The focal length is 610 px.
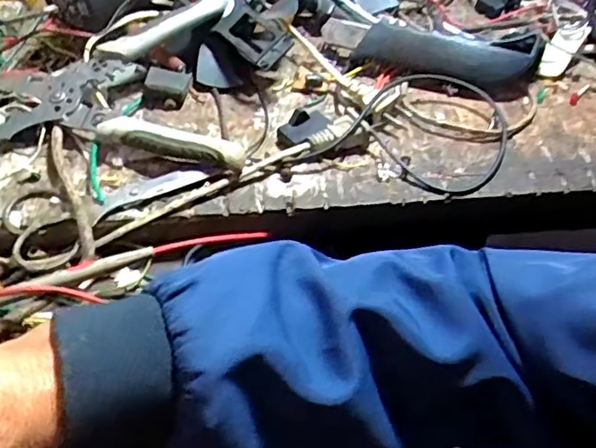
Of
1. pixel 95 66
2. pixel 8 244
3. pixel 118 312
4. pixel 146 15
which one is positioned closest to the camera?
pixel 118 312

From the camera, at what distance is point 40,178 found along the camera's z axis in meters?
0.391

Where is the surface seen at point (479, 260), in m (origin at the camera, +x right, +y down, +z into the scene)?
(0.100, 0.020, 0.337)

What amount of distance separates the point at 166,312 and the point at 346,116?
20.8 centimetres

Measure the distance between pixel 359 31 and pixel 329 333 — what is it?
26.7 centimetres

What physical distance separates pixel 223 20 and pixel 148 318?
26.6cm

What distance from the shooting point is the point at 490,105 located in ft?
1.465

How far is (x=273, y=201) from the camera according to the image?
383 mm

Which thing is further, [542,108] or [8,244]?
[542,108]

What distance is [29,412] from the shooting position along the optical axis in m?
0.228

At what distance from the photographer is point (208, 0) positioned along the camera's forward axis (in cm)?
44.0

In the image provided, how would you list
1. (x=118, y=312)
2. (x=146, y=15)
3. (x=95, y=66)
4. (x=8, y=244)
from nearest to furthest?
(x=118, y=312) < (x=8, y=244) < (x=95, y=66) < (x=146, y=15)

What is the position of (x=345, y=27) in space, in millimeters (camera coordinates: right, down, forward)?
(36, -150, 466)

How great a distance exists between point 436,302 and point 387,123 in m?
0.167

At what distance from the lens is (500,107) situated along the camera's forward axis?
44.4 cm

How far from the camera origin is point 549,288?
306 millimetres

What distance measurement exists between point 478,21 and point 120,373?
0.426 m

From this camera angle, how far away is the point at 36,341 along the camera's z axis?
0.258 meters

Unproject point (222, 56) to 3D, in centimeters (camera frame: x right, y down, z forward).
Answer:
(-5.6, -12.3, 44.9)

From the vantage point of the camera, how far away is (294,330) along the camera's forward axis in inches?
11.18

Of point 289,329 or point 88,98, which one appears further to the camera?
point 88,98

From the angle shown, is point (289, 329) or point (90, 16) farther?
point (90, 16)

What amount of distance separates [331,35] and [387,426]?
11.86 inches
